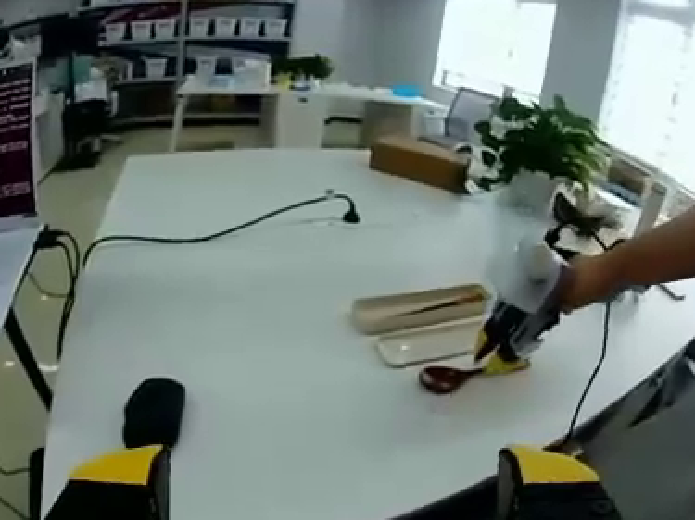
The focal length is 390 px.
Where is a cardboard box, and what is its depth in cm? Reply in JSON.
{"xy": [406, 158], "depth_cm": 115.6}
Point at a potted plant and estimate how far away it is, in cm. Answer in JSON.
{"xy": [542, 148], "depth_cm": 104.8}
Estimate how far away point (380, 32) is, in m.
5.337
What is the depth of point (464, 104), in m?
3.111
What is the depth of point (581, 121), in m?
0.981
